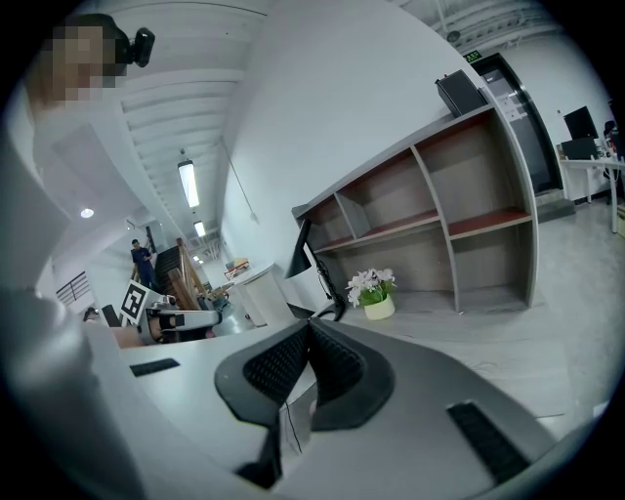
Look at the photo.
**Guess how far the spot at x=341, y=119 is from the lens. Answer in a sentence.**
That's 516 millimeters.

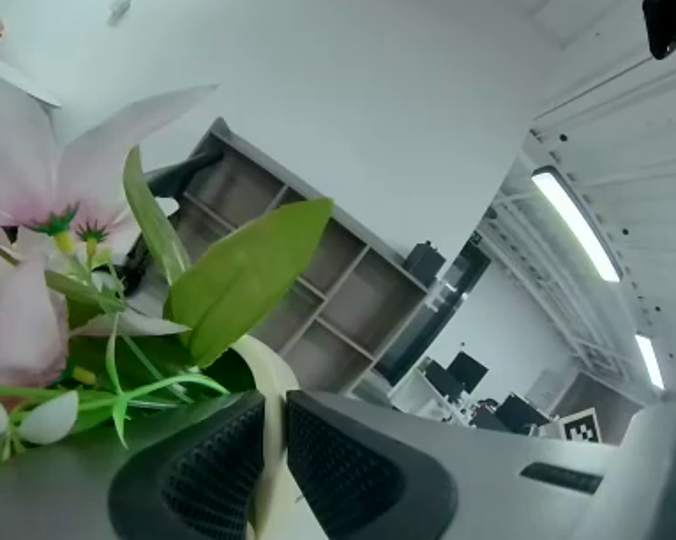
**Guess how far the spot at x=419, y=52 is from the lens. Answer in a sentence.**
That's 921 millimeters.

